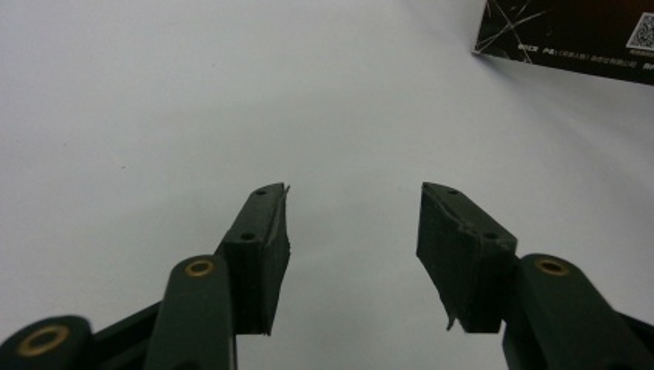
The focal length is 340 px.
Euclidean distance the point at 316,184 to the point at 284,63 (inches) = 3.1
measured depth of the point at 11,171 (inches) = 5.6
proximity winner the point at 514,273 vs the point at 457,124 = point at 514,273
